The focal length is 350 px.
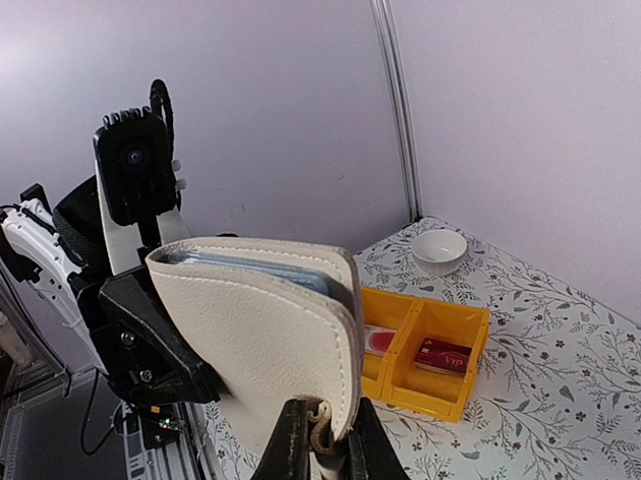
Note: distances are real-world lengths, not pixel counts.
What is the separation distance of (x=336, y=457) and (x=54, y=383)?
94.8cm

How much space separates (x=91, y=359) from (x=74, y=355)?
0.04 meters

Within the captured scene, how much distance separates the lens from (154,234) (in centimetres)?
16.8

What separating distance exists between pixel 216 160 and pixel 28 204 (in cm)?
40.2

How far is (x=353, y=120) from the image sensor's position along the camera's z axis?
2.554 ft

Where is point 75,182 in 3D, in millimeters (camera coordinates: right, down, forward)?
(-477, -110, 554)

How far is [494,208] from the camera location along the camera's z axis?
2.241 ft

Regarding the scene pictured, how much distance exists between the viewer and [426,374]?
50.8 centimetres

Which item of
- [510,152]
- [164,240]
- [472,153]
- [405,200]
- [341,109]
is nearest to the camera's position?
[164,240]

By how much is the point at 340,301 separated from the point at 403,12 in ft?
2.57

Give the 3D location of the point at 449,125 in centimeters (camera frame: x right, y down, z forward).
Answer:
(28.4, -25.2, 70.0)

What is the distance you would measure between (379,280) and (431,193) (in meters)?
0.29

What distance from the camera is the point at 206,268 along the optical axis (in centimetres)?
8.6

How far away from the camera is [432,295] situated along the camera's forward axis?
661 millimetres

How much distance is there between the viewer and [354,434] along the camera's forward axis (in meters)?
0.07

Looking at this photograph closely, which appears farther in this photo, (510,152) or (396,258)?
(396,258)

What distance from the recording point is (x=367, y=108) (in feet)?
2.57

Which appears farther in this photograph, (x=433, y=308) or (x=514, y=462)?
(x=433, y=308)

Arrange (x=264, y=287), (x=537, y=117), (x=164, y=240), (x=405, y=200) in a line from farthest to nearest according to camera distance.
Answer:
1. (x=405, y=200)
2. (x=537, y=117)
3. (x=164, y=240)
4. (x=264, y=287)

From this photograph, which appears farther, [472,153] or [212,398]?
[472,153]

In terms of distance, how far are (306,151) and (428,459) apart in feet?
2.11

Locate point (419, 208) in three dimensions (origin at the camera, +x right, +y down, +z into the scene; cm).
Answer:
(27.8, -8.7, 94.3)

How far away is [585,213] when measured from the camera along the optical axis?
47.6 cm
